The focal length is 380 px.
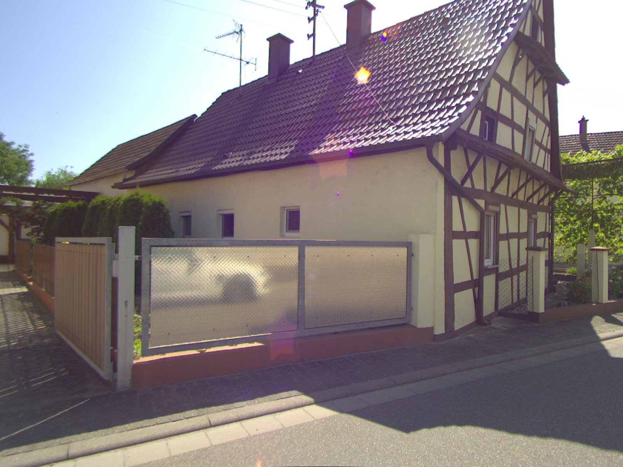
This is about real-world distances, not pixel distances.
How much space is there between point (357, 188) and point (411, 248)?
1.53 m

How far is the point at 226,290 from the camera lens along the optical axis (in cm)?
434

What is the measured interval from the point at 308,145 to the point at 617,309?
762cm

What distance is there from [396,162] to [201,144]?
293 inches

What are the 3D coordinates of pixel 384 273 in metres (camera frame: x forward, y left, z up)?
(5.51, -1.06, -0.56)

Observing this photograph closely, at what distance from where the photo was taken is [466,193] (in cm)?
616

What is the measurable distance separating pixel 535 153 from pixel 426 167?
17.6 feet

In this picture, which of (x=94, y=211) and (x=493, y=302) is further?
(x=94, y=211)

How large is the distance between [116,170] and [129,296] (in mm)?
10809

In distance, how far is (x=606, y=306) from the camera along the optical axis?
8.25 m

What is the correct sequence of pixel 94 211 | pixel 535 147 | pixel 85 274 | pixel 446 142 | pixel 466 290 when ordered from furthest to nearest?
pixel 94 211, pixel 535 147, pixel 466 290, pixel 446 142, pixel 85 274

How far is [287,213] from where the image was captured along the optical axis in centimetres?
805

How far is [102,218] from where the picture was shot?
8797 mm

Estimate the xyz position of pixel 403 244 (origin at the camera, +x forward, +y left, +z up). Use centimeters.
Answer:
(564, -137, -15)

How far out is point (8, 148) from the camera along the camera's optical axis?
166ft

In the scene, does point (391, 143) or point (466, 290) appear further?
point (466, 290)

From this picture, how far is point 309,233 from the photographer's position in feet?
24.1

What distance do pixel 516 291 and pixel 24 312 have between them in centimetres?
1017

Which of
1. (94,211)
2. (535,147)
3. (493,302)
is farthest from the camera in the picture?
(94,211)

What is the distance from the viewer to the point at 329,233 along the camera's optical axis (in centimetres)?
701

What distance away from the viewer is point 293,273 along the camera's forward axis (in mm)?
4733

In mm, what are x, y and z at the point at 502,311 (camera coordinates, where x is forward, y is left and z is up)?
(7432, -3766, -1483)
